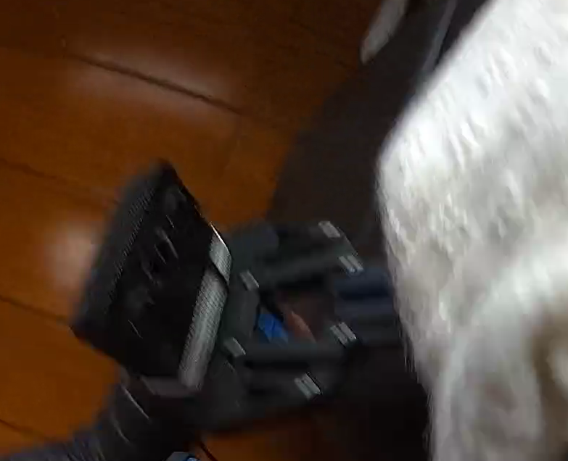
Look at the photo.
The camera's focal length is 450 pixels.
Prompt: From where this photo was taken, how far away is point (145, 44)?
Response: 1.282 m

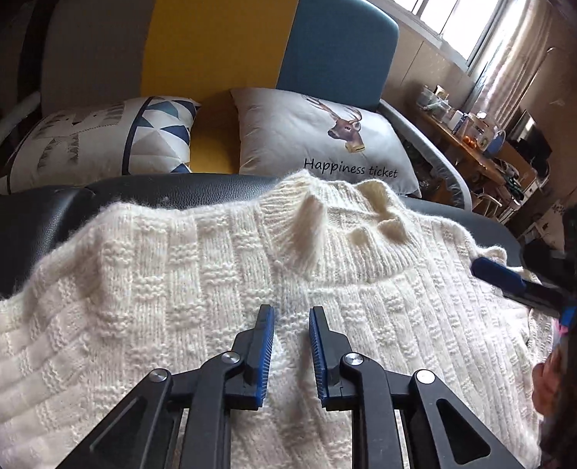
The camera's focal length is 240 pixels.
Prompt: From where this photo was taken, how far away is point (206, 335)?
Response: 0.098 m

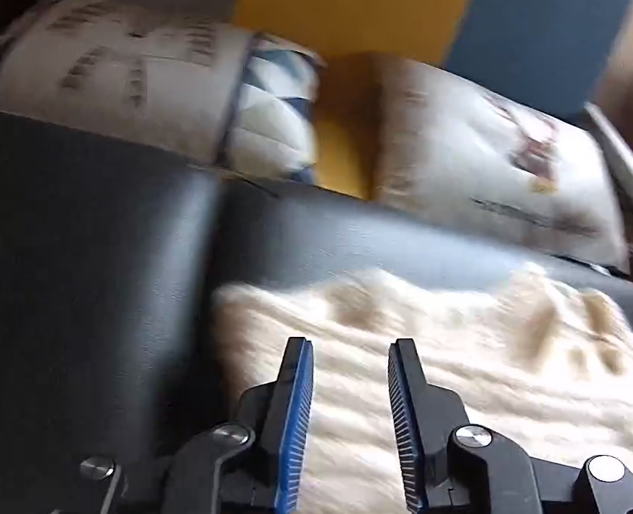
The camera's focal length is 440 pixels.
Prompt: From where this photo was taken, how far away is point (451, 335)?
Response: 0.236 m

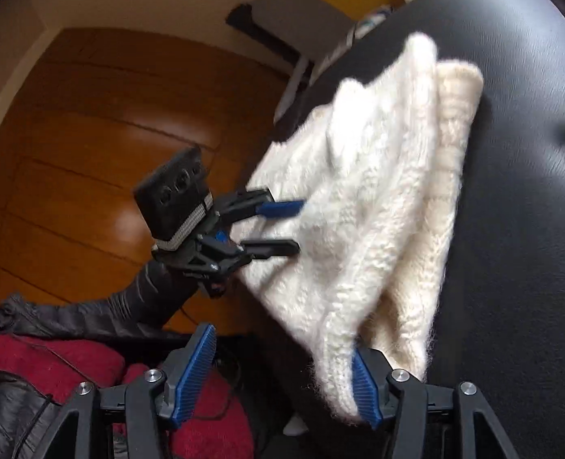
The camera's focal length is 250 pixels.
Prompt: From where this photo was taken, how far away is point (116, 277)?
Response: 1.149 m

